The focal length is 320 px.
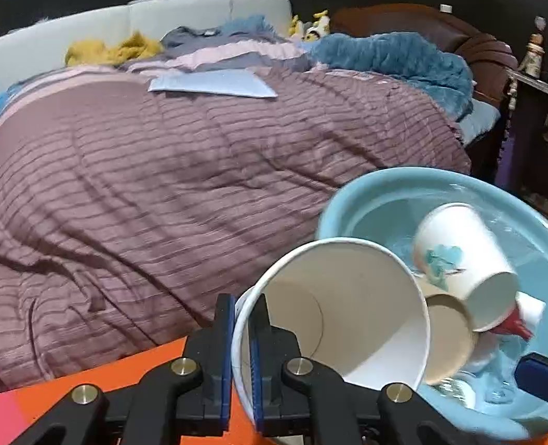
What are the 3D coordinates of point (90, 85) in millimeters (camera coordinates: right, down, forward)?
(-341, -264, 492)

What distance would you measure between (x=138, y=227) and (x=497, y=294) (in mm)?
378

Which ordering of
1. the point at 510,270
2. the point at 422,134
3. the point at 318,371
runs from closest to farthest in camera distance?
1. the point at 318,371
2. the point at 510,270
3. the point at 422,134

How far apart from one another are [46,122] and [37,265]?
0.24 metres

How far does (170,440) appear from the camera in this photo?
0.183ft

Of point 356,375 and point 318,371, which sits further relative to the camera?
point 356,375

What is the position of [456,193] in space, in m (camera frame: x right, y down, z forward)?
(0.195, -0.030, 0.298)

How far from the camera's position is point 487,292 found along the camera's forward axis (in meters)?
0.17

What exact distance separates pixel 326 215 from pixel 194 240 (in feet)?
0.72

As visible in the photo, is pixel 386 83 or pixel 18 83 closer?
pixel 386 83

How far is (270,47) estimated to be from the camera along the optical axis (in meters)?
1.06

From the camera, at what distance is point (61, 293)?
12.07 inches

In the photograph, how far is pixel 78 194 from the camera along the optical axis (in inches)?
14.01

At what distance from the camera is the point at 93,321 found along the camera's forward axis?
30.0cm

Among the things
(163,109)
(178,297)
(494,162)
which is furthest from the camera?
(494,162)

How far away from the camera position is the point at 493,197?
282 millimetres

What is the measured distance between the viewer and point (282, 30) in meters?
2.14

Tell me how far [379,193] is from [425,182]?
61 mm

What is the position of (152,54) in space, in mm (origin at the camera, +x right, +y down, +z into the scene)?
(-544, -785, 1257)

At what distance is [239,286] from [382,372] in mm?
307

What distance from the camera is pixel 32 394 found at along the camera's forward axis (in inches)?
6.92

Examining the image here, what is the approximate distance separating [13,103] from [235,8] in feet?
6.18

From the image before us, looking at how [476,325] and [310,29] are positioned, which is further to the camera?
[310,29]
